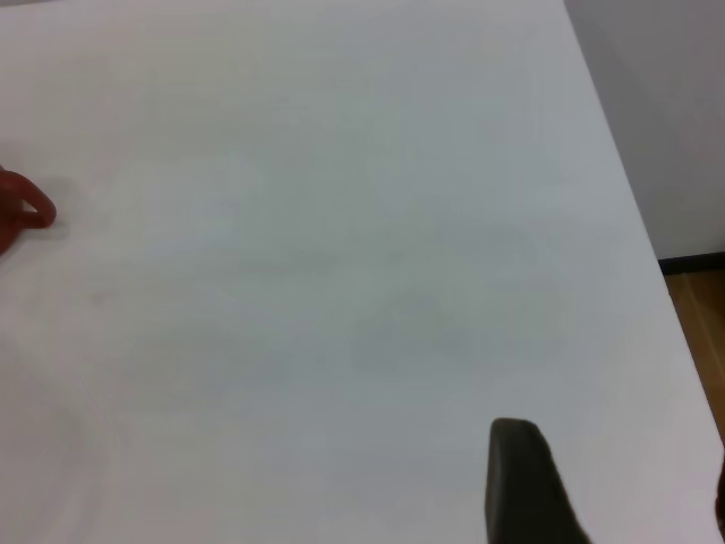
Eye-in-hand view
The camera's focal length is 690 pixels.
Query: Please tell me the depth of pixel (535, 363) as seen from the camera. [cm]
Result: about 50.2 cm
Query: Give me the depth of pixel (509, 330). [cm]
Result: about 51.5 cm
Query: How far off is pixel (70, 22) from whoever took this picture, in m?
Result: about 0.679 m
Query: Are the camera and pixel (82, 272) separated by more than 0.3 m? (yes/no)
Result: yes
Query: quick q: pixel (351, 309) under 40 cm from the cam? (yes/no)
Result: no
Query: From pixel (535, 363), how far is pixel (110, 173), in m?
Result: about 0.380 m
